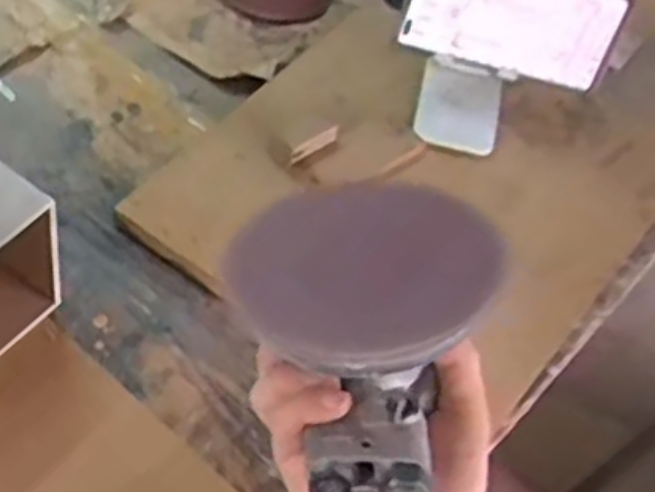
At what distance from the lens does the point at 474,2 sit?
0.789 meters

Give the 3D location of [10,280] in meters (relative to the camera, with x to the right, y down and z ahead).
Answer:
(-0.223, 0.022, 0.616)

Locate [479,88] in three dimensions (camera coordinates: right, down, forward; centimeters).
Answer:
(12.1, -12.9, 83.1)

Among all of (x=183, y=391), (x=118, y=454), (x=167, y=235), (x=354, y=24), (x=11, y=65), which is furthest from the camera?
(x=354, y=24)

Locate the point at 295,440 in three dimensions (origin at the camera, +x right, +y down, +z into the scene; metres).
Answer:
(-0.014, 0.083, 0.388)

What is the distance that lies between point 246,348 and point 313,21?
395 millimetres

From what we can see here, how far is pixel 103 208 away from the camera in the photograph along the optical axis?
0.711 metres

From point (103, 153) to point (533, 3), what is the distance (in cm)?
35.4

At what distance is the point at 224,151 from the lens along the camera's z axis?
2.541ft

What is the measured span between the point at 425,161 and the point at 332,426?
1.507 ft

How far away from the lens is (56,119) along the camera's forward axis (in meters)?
0.750

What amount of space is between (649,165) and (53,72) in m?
0.609

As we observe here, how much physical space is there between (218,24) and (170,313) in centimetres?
33.7

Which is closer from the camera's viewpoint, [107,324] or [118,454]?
[118,454]

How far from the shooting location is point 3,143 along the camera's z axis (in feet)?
2.380

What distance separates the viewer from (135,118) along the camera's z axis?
77.6cm

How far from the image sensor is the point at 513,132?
839 millimetres

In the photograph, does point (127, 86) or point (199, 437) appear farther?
point (127, 86)

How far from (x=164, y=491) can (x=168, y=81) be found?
0.401 meters

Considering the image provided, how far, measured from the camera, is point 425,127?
0.859 metres

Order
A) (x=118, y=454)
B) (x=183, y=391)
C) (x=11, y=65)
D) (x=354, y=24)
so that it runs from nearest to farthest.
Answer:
1. (x=118, y=454)
2. (x=183, y=391)
3. (x=11, y=65)
4. (x=354, y=24)

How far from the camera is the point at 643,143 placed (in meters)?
0.993
